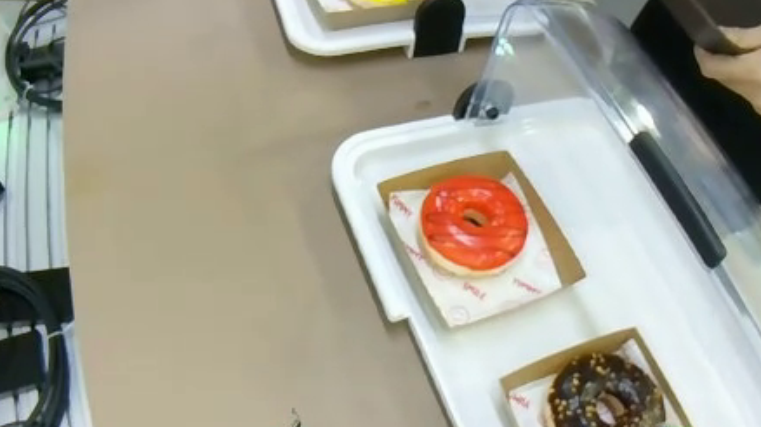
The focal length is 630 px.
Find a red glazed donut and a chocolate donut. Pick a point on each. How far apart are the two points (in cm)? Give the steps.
Red glazed donut: at (473, 228), depth: about 50.5 cm
Chocolate donut: at (605, 410), depth: about 45.0 cm
Gap across the image: about 16.9 cm
Depth gap = 50.5 - 45.0 = 5.5 cm
Straight-line distance = sqrt(gap across the image^2 + depth gap^2) = sqrt(16.9^2 + 5.5^2) = 17.8 cm
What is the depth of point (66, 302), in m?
0.561
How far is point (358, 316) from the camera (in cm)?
48.6
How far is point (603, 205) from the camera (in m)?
0.584
